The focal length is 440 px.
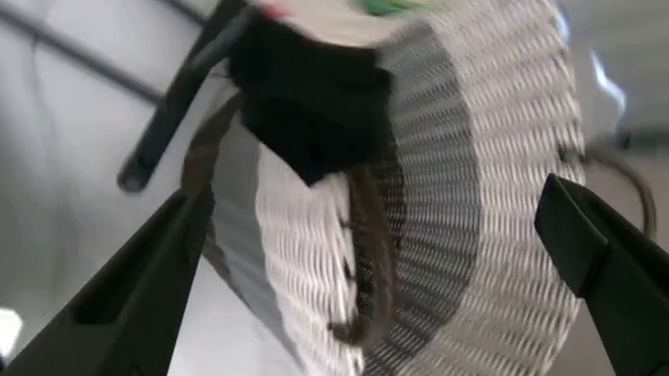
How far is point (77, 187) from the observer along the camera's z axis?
1.968 ft

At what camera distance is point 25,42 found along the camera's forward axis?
1.839 feet

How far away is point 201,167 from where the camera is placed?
588 millimetres

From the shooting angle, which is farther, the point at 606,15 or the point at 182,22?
the point at 606,15

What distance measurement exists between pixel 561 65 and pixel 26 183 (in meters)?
0.652

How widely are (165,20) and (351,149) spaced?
518mm

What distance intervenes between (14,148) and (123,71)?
0.170m

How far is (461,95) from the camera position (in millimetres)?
555

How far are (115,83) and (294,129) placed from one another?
475 mm

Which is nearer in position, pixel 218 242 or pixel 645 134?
pixel 218 242

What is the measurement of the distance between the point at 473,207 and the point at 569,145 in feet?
0.521

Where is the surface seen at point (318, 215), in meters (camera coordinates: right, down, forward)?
(-0.010, 0.019, 0.300)

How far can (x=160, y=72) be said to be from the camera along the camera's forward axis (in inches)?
25.42

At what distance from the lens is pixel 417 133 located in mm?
634

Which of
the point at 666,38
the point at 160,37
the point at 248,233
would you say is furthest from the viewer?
the point at 666,38

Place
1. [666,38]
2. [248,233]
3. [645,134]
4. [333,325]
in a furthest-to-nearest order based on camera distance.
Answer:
[645,134]
[666,38]
[248,233]
[333,325]

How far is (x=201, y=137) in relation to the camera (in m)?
0.649

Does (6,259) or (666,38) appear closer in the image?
(6,259)

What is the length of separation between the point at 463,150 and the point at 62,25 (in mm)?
551

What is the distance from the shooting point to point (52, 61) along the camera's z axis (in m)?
0.577

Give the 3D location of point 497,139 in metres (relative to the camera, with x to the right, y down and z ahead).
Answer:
(0.200, -0.059, 0.534)

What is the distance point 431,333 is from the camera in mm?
550

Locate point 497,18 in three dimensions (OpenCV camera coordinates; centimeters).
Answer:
(17.5, -18.2, 46.9)
